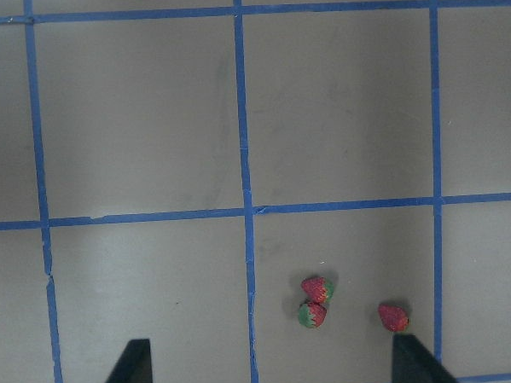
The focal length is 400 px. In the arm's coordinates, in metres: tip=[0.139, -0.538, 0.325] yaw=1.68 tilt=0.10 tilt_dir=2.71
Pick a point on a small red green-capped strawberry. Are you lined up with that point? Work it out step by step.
Small red green-capped strawberry: pixel (312, 313)
Where the gripper would land: (238, 245)
Gap right in the picture: about 0.086 m
Gap up in the picture: about -0.079 m
Picture right, in the arm's axes = (cos(yaw), sin(yaw)) = (cos(1.68), sin(1.68)) = (-0.109, 0.994)
Picture up, in the arm's axes = (-sin(yaw), cos(yaw)) = (-0.994, -0.109)
Move = gap right * picture right + gap up * picture up = 0.086 * (-0.109, 0.994) + (-0.079) * (-0.994, -0.109) = (0.069, 0.094) m
New position = tip + move = (0.139, -0.538) + (0.069, 0.094) = (0.208, -0.444) m
Distance to move = sqrt(0.069^2 + 0.094^2) = 0.117 m
Lined up (within 0.02 m)? 0.117 >= 0.02, so no
